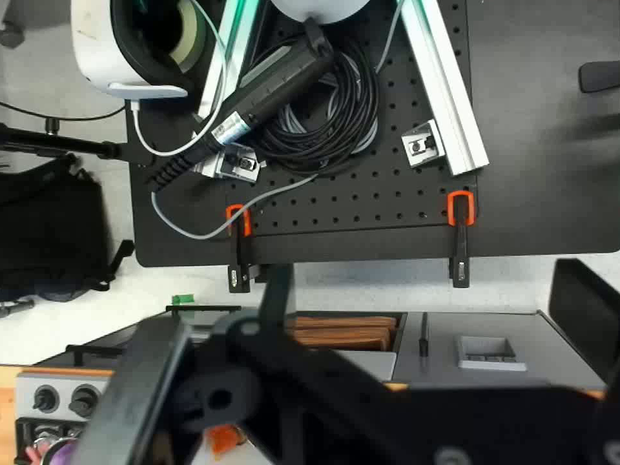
Query: what depth is the spot at pixel x=291, y=226 at
Tell me briefly.
Result: Depth: 58.8 centimeters.
Query: what depth is the black table @ x=549, y=161 at
Tell me briefly.
Result: Depth: 50.7 centimeters.
Query: what depth is the spot at pixel x=61, y=391 at
Tell me briefly.
Result: Depth: 85.6 centimeters.
Query: what depth is the spot at pixel x=3, y=69 at
Tell me briefly.
Result: Depth: 156.5 centimeters.
Query: what depth is the spot at pixel x=447, y=302 at
Tell me briefly.
Result: Depth: 122.4 centimeters.
Query: what depth is the spot at pixel x=575, y=369 at
Tell me briefly.
Result: Depth: 76.4 centimeters.
Query: Report the depth value at the spot at pixel x=179, y=283. Tell me briefly.
Result: Roughly 144.6 centimeters.
Query: Depth of the spot at pixel x=327, y=183 from the viewer? Tell me briefly.
Result: I'd estimate 57.3 centimeters.
